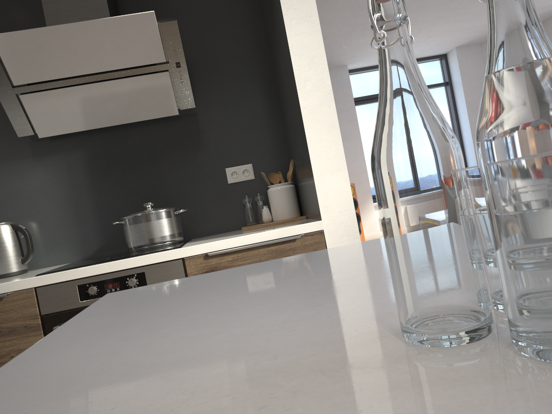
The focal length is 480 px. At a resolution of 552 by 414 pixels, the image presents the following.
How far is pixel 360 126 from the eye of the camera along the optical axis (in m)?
8.62

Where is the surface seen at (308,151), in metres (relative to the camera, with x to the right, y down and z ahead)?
(0.14, -0.24, 2.03)

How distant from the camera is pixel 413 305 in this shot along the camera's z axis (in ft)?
1.09

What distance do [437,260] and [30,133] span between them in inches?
98.9

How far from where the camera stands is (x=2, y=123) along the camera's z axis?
97.7 inches

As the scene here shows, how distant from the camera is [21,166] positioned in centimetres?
249

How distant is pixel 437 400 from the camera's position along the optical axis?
0.25 m

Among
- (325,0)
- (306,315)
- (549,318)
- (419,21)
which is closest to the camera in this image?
(549,318)

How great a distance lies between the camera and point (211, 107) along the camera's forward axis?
2.59 metres

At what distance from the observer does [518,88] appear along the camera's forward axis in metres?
0.27

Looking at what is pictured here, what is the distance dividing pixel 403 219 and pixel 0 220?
8.63 ft

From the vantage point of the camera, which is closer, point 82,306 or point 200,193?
point 82,306

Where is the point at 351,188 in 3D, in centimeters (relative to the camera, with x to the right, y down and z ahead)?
(121, -29, 761)

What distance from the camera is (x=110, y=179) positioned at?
2.53 metres

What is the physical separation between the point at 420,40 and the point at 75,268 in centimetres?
693

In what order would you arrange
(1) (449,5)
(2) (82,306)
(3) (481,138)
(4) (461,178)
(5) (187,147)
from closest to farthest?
(3) (481,138) → (4) (461,178) → (2) (82,306) → (5) (187,147) → (1) (449,5)

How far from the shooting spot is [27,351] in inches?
22.3

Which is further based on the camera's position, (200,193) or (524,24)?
(200,193)

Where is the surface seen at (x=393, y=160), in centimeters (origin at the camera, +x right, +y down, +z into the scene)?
(8, -3, 33)

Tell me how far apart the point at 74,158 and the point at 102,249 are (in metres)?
0.50

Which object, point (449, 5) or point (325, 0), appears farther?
point (449, 5)

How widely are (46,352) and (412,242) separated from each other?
0.44 m

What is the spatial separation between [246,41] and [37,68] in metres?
1.05
